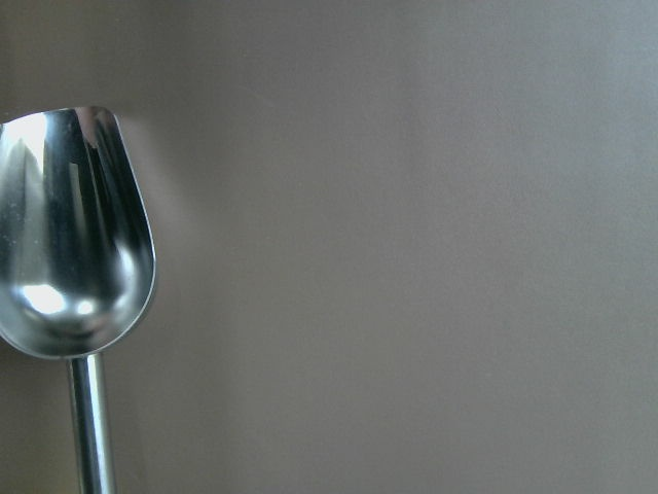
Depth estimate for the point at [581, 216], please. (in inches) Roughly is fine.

roughly 12 in

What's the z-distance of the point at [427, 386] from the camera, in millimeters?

roughly 320 mm

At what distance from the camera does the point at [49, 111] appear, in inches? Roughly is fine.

roughly 11 in

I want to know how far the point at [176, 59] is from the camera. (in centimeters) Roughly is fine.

roughly 29 cm

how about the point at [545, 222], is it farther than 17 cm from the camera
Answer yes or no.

yes

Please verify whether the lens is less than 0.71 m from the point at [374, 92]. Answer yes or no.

yes

